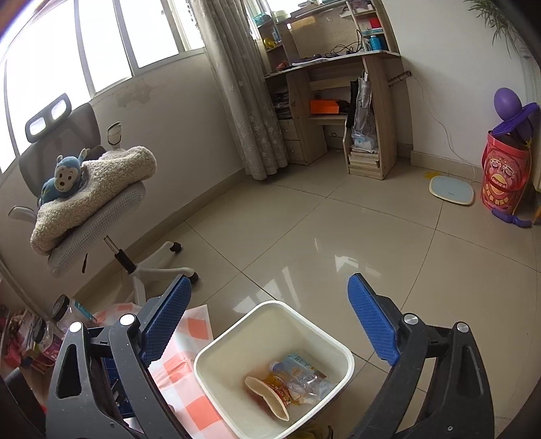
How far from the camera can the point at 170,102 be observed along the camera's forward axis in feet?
3.546

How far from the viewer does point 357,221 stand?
0.867 m

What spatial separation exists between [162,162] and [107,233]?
0.829 meters

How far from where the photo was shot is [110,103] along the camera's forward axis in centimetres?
83.0

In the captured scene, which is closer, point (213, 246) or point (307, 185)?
point (213, 246)

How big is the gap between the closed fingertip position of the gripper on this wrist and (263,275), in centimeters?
68.7

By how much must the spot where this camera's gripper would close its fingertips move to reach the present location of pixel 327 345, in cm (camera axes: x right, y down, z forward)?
(9.4, 17.1, 16.5)

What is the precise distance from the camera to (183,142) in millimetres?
1230

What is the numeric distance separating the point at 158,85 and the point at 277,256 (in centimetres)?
127.1

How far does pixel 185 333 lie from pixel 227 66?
1.286 m

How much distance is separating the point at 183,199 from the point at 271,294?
3.204 feet

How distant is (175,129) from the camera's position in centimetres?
117.0

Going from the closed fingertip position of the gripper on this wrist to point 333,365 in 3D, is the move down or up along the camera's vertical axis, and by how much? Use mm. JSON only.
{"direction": "down", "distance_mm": 272}

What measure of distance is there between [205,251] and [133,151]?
2.025ft

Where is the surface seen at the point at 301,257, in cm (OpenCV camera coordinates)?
(12.2, 14.3, 81.1)

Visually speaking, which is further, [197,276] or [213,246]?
[213,246]

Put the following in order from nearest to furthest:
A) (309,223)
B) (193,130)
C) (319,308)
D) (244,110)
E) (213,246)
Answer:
(319,308) < (309,223) < (213,246) < (244,110) < (193,130)

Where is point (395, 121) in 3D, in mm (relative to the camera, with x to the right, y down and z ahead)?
(791, -633, 1041)

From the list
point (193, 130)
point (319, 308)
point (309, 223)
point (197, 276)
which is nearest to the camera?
point (319, 308)

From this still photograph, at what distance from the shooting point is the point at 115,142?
25.56 inches

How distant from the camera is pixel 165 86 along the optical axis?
3.331 feet

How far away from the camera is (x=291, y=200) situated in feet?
3.825

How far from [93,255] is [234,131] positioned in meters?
1.271

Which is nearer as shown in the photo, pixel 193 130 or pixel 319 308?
pixel 319 308

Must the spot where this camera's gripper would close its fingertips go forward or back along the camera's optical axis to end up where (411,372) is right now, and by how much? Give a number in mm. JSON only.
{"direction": "back", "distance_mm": 89}

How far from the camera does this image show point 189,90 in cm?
112.8

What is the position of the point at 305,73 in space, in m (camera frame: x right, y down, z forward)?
(0.247, -1.057, 1.211)
